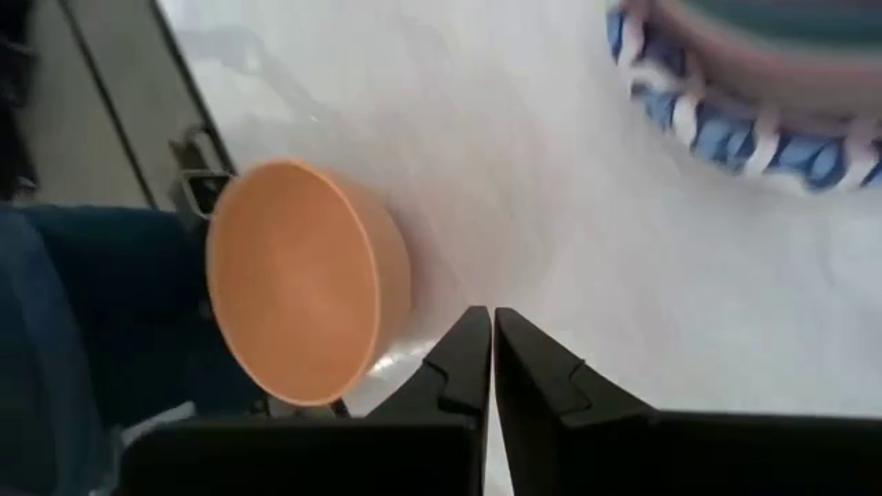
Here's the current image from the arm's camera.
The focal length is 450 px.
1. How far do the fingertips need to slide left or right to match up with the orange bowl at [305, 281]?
The TCP must translate sideways to align with the orange bowl at [305, 281], by 11.8 cm left.
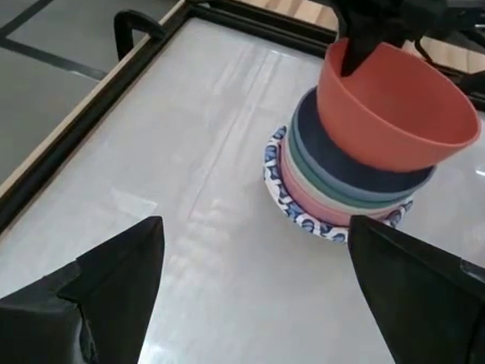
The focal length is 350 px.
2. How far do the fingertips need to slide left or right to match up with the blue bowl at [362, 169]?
The TCP must translate sideways to align with the blue bowl at [362, 169], by 12.2 cm right.
